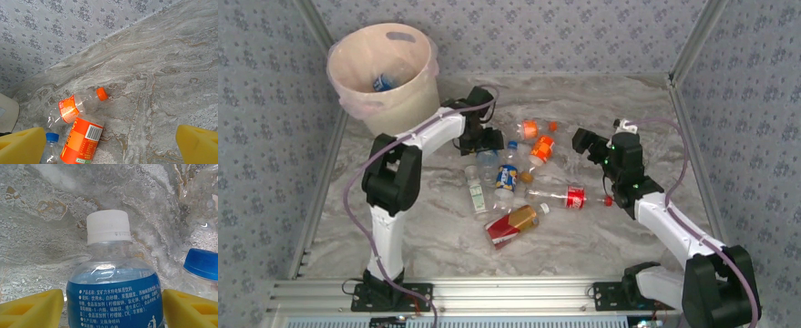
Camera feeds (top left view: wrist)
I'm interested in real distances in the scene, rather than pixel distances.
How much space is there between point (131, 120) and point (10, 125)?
422 millimetres

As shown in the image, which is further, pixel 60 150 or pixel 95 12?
pixel 95 12

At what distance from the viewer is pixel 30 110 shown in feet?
1.517

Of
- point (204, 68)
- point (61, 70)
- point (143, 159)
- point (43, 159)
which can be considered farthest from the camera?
point (61, 70)

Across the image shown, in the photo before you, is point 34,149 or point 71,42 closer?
point 34,149

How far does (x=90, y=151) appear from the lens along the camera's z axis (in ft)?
0.773

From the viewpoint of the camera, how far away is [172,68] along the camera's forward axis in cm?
28.5

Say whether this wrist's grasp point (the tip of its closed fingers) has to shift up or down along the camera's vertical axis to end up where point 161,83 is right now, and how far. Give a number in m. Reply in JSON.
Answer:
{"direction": "up", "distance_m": 0.033}

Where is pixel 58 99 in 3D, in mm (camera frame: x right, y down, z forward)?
(-159, 54, 417)

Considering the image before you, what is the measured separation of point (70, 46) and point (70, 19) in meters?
0.109

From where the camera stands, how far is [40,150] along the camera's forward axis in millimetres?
88

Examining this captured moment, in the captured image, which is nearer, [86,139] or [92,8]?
[86,139]

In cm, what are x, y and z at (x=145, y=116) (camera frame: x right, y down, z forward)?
(7.0, 6.7, 25.8)

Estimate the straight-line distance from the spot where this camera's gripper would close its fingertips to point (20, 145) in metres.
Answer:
0.054

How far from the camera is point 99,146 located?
0.270m

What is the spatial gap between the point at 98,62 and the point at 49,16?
21.9 centimetres

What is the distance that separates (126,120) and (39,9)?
42.1 cm

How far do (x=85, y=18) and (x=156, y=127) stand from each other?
15.47 inches

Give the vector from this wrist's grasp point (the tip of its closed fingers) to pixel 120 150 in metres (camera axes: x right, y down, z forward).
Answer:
(0.019, 0.092, 0.153)

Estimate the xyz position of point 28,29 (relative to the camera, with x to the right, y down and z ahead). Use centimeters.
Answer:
(-28.2, -18.2, 46.0)

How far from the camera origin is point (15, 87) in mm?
623

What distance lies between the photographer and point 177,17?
1.172ft

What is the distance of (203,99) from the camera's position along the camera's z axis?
225mm

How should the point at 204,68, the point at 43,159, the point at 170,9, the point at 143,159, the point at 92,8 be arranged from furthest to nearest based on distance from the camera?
the point at 92,8
the point at 170,9
the point at 43,159
the point at 204,68
the point at 143,159

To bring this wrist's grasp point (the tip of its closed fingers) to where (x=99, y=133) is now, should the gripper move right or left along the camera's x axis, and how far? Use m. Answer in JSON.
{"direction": "left", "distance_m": 0.020}

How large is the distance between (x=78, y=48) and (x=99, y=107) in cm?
30.5

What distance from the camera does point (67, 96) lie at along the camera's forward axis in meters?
0.404
